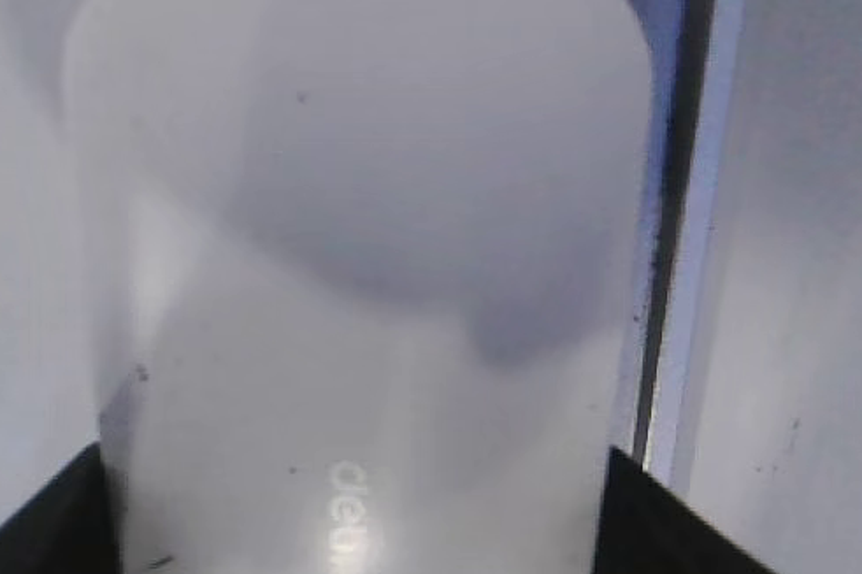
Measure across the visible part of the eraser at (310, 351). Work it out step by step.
Physical span ≈ 6.0 cm
Opposite edges: (95, 351), (620, 351)
Span in the image = 620 − 95 = 525 px
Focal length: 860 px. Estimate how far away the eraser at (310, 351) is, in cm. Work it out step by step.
Depth = focal length × physical span / span in the image = 860 × 6.0 / 525 = 9.8 cm
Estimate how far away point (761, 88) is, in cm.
13.9
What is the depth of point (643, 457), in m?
0.168
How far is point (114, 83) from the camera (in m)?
0.090
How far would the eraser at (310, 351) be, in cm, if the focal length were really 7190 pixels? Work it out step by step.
Depth = focal length × physical span / span in the image = 7190 × 6.0 / 525 = 82.2 cm
